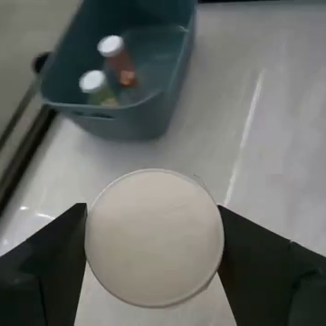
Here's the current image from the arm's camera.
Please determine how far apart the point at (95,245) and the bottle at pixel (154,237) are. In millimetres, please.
19 millimetres

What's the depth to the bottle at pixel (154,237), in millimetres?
95 millimetres

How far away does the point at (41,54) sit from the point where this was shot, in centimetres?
39.6 centimetres

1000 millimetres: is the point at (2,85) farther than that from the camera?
yes

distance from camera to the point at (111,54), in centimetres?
32.3 centimetres

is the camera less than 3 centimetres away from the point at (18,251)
no

